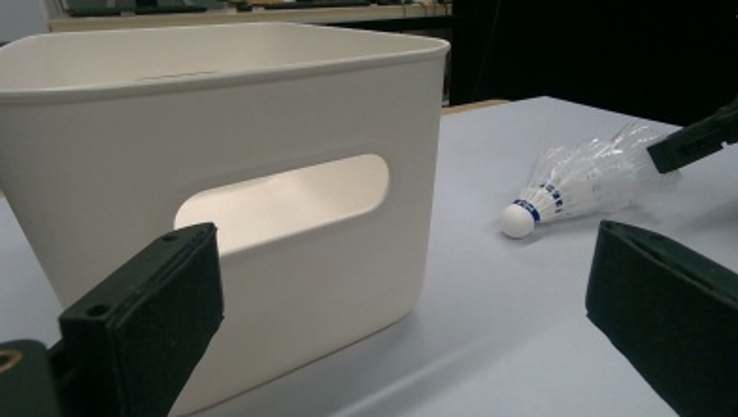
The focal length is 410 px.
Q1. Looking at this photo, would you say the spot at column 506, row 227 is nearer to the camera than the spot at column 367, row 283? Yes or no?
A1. no

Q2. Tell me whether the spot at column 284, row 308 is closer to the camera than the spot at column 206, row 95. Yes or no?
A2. no

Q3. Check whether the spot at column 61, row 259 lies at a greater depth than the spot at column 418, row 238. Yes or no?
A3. no

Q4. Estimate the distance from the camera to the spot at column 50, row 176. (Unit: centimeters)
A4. approx. 11.4 centimetres

